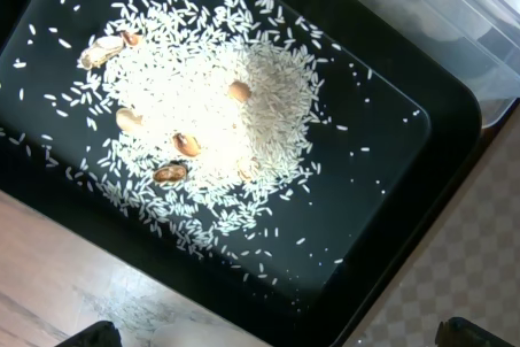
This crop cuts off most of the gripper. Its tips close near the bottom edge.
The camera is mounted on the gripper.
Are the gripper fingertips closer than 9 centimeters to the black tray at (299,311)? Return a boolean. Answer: false
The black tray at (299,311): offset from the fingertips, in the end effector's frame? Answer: right 1.6 centimeters, down 10.8 centimeters and forward 13.2 centimeters
